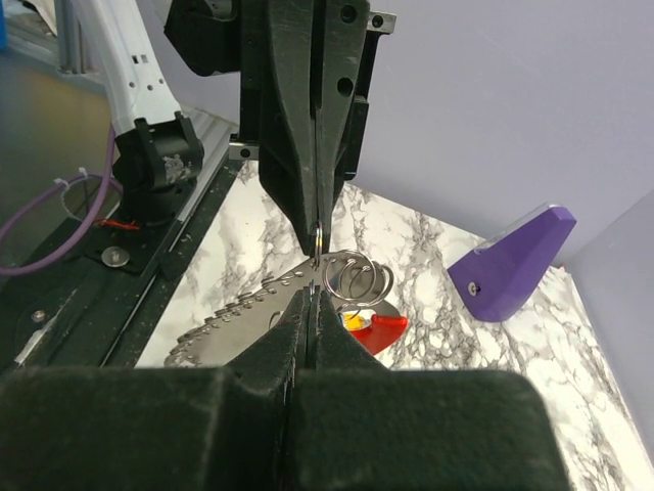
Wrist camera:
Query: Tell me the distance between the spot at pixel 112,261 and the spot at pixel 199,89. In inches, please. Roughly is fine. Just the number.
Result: 16
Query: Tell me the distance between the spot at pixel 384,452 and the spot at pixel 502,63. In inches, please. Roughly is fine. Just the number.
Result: 28
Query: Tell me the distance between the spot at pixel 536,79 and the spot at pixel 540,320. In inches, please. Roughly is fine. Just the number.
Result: 16
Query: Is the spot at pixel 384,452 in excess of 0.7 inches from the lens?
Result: yes
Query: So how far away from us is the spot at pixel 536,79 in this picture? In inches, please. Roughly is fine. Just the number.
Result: 25
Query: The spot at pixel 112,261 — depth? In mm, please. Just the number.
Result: 469
